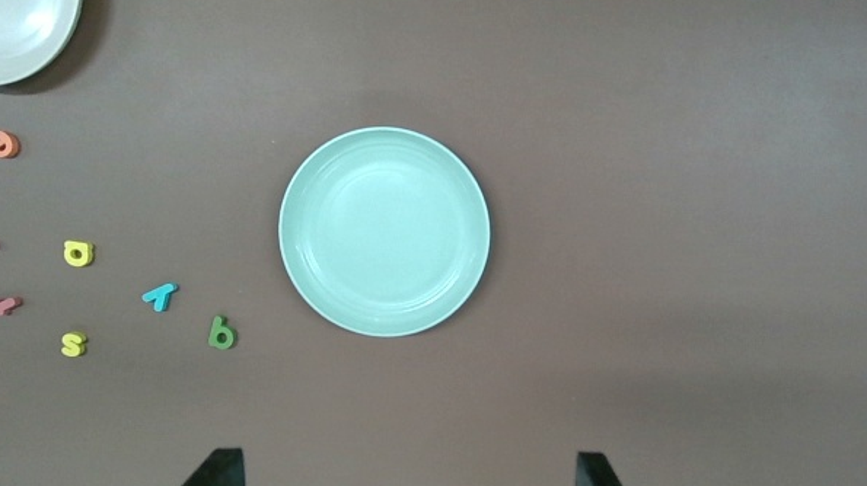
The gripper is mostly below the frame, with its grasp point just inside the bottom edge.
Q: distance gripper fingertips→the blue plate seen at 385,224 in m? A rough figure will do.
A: 0.40
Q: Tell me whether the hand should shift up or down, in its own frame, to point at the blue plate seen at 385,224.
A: up
